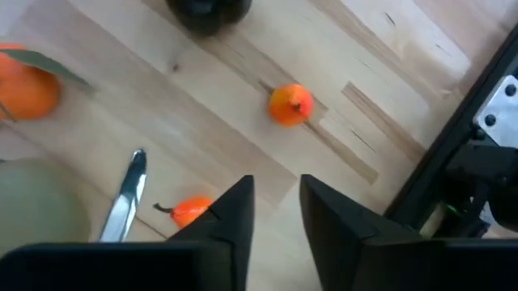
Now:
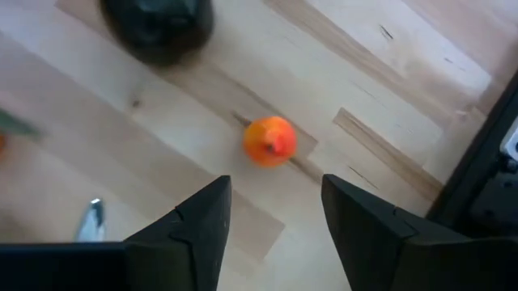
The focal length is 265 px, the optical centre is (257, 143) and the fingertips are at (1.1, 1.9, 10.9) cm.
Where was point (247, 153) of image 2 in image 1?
[271, 115]
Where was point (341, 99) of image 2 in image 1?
[348, 74]
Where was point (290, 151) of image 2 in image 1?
[308, 114]
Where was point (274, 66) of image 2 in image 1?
[296, 42]
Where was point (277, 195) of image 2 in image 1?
[293, 152]
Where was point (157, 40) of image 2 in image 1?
[210, 11]
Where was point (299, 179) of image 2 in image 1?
[311, 140]
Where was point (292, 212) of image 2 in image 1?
[304, 167]
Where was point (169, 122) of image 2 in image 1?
[204, 85]
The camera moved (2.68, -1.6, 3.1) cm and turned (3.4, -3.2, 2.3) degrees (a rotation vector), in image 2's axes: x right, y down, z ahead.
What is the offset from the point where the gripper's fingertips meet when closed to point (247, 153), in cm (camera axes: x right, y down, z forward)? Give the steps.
In image 1: (271, 115)
Lens distortion: small
Corrected for the turn = (271, 115) rotated by (-3.4, 3.2, -2.3) degrees = (285, 130)
Disparity in x = 285 - 247 = 38 px
Pixels from centre = 285 - 257 = 28 px
Depth = (focal length · move right - pixels from centre · move ahead) / disparity = (265 · 2.68 - 28 · 3.1) / 38 = (710.2 - 86.8) / 38 = 623.4 / 38 = 16.4 cm
Right of the camera = (x - centre x) · depth / focal length = (247 - 257) · 16.4 / 265 = -0.6 cm
Down from the camera = (y - centre y) · depth / focal length = (153 - 143) · 16.4 / 265 = 0.6 cm
Offset = (right, down, depth) - fingertips = (-0.6, 0.6, 16.4) - (1.1, 1.9, 10.9) = (-1.7, -1.3, 5.5) cm
Between the fingers? no
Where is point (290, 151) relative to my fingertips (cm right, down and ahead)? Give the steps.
In image 1: (308, 114)
Lens distortion: small
Corrected for the turn = (308, 114) rotated by (-3.4, 3.2, -2.3) degrees = (322, 127)
Disparity in x = 322 - 290 = 32 px
Pixels from centre = 322 - 257 = 65 px
Depth = (focal length · move right - pixels from centre · move ahead) / disparity = (265 · 2.68 - 65 · 3.1) / 32 = (710.2 - 201.5) / 32 = 508.7 / 32 = 15.9 cm
Right of the camera = (x - centre x) · depth / focal length = (290 - 257) · 15.9 / 265 = 2.0 cm
Down from the camera = (y - centre y) · depth / focal length = (151 - 143) · 15.9 / 265 = 0.5 cm
Offset = (right, down, depth) - fingertips = (2.0, 0.5, 15.9) - (1.1, 1.9, 10.9) = (0.9, -1.4, 5.0) cm
Between the fingers? no
